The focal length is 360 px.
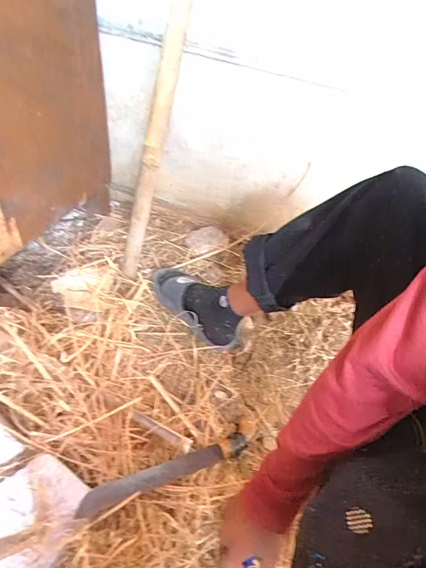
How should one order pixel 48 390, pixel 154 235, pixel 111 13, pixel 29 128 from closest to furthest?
1. pixel 48 390
2. pixel 29 128
3. pixel 111 13
4. pixel 154 235

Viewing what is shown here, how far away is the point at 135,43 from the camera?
0.787 m

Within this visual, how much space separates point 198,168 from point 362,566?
83.2cm

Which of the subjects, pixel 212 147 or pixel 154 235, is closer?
pixel 212 147

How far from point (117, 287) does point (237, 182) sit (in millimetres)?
391

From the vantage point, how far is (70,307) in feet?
2.481

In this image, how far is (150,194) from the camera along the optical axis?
0.751 meters

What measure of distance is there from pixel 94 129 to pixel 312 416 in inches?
32.04

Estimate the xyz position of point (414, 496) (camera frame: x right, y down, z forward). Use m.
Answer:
(0.185, 0.195, 0.328)

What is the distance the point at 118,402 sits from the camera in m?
0.606

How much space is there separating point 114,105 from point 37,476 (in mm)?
827

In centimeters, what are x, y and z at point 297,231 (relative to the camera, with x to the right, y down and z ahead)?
(13.5, -8.4, 56.7)

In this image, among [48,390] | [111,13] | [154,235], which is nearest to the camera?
[48,390]

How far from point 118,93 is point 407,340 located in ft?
2.840

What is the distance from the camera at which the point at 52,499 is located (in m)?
0.489

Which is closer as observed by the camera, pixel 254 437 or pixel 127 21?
pixel 254 437

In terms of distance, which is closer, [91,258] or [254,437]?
[254,437]

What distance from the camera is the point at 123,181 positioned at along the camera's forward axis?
3.434 ft

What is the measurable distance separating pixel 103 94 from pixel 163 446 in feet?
2.699

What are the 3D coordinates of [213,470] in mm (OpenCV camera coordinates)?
(1, 309, 593)

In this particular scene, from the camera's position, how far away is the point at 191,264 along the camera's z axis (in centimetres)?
93.3

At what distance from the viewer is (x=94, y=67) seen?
0.830m

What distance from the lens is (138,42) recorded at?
0.780m
